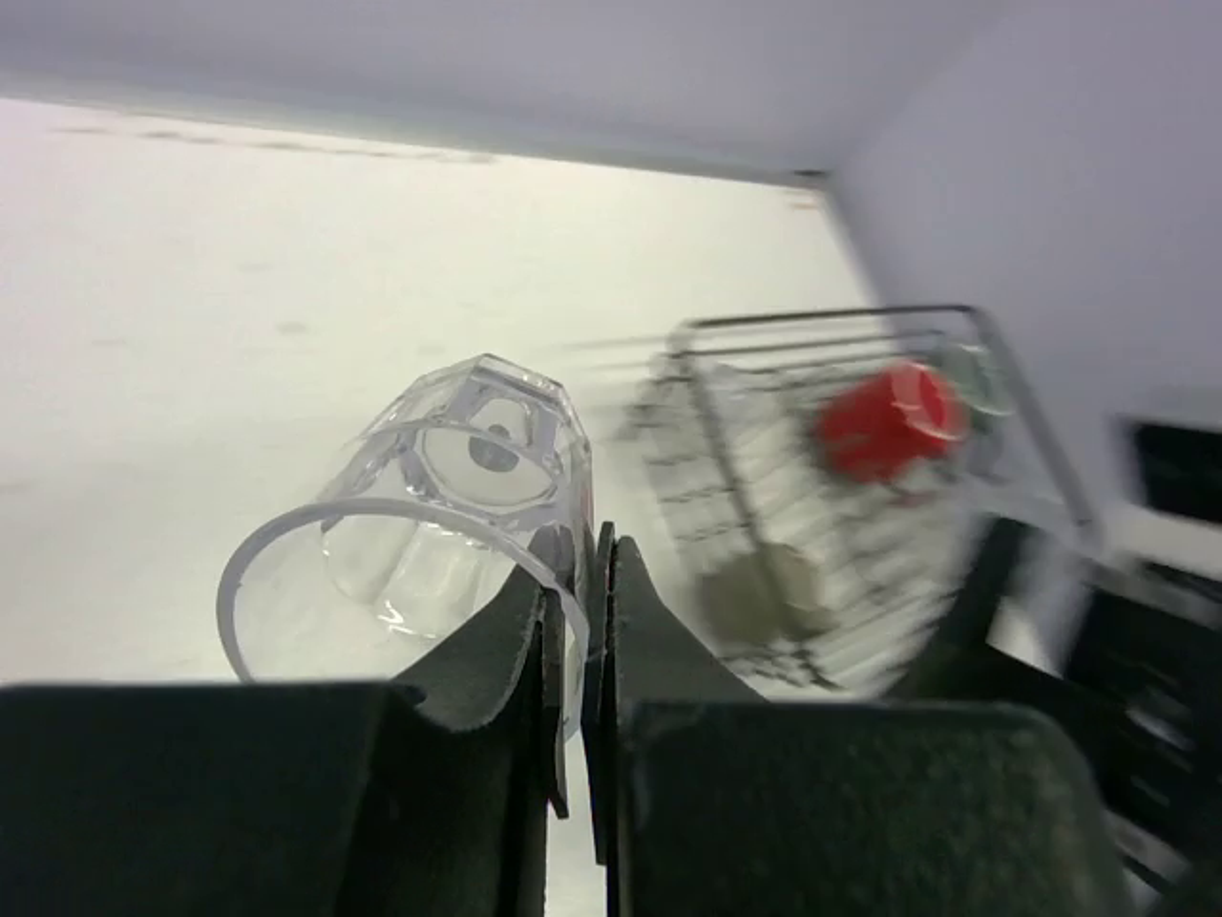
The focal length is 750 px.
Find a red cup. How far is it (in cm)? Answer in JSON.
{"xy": [898, 419], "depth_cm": 60.6}
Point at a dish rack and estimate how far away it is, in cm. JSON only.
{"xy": [745, 482], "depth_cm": 60.3}
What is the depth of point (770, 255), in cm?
74.9
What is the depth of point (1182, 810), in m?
0.235
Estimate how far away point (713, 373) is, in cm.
63.3
